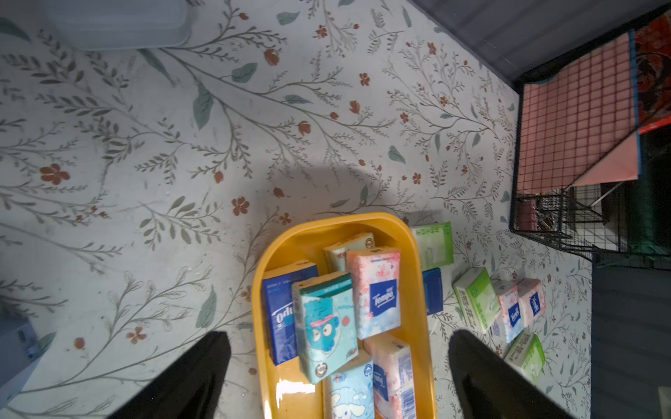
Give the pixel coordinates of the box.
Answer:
(259, 290)

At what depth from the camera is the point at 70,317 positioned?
0.551 feet

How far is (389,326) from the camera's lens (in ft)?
0.740

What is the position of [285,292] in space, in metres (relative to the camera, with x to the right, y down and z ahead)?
(-0.043, 0.067, 0.205)

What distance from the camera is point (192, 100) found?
208 millimetres

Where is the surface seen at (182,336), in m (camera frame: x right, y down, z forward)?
(-0.127, 0.100, 0.197)

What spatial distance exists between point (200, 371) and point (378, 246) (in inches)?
8.12

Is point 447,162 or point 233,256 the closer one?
point 233,256

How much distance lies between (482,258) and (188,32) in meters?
0.467

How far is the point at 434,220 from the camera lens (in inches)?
13.26

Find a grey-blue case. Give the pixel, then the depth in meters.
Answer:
[120,21], 0.167 meters

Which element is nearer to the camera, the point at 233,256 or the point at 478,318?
the point at 233,256

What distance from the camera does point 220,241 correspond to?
0.213 m

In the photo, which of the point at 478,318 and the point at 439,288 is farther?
the point at 478,318

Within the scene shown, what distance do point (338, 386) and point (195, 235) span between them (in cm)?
18.5

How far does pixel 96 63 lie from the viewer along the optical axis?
18.1cm

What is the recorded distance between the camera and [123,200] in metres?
0.184

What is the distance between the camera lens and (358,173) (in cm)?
28.3

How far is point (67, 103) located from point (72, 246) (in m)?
0.098
